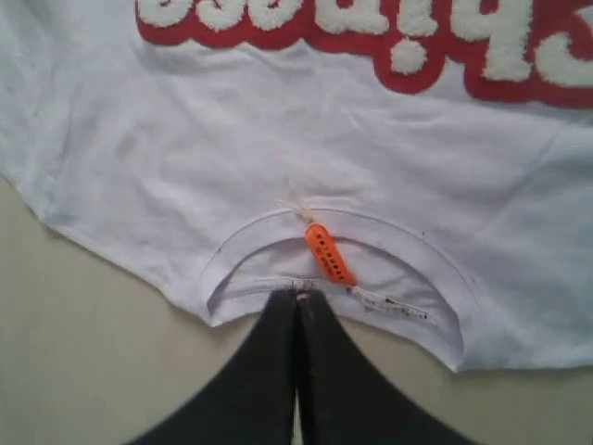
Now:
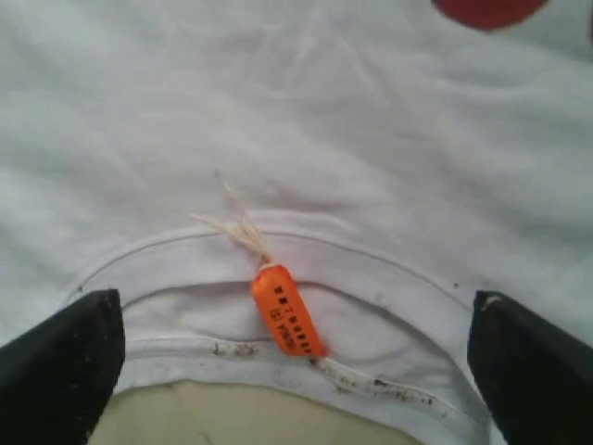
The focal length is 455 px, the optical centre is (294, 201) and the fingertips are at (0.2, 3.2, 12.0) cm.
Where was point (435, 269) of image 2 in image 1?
[410, 224]
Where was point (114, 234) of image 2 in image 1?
[237, 217]
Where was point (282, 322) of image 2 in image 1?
[322, 256]
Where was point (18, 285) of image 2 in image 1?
[188, 250]
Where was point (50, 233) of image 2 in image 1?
[205, 219]
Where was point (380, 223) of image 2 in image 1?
[374, 199]
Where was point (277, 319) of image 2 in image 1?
[320, 254]
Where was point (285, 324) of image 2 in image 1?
[325, 258]
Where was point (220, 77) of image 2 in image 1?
[285, 130]
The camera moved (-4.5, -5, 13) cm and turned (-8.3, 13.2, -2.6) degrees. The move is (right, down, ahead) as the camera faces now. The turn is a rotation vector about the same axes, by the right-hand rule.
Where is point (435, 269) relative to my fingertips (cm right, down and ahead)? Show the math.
Match in image 1: (410, 224)
Lens distortion: small
Corrected for the turn = (410, 224) rotated by (8.3, -13.2, 2.6) degrees = (303, 161)
Shift in x = 303 - 435 = -132 px
Pixels from centre = 303 - 294 = 9 px
Depth = (focal length * move right - pixels from centre * move ahead) / shift = (455 * (-4.5) - 9 * 13) / (-132) = (-2047.5 - 117) / (-132) = -2164.5 / (-132) = 16.4 cm
Right of the camera = (x - centre x) * depth / focal length = (435 - 294) * 16.4 / 455 = 5.1 cm
Down from the camera = (y - centre y) * depth / focal length = (269 - 201) * 16.4 / 455 = 2.5 cm
From the fingertips = (right, down, depth) - fingertips = (5.1, 2.5, 16.4) - (0.2, 3.2, 12.0) = (4.9, -0.7, 4.4) cm
Between the fingers? no
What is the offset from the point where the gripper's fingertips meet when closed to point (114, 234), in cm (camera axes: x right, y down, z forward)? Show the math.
Match in image 1: (237, 217)
Lens distortion: small
Corrected for the turn = (237, 217) rotated by (8.3, -13.2, 2.6) degrees = (125, 144)
Shift in y = 144 - 234 = -90 px
Pixels from centre = 144 - 201 = -57 px
Depth = (focal length * move down - pixels from centre * move ahead) / shift = (455 * (-5) - (-57) * 13) / (-90) = (-2275 - (-741)) / (-90) = -1534 / (-90) = 17.0 cm
Right of the camera = (x - centre x) * depth / focal length = (114 - 294) * 17.0 / 455 = -6.7 cm
Down from the camera = (y - centre y) * depth / focal length = (234 - 201) * 17.0 / 455 = 1.2 cm
From the fingertips = (right, down, depth) - fingertips = (-6.7, 1.2, 17.0) - (0.2, 3.2, 12.0) = (-6.9, -2.0, 5.0) cm
Between the fingers? no
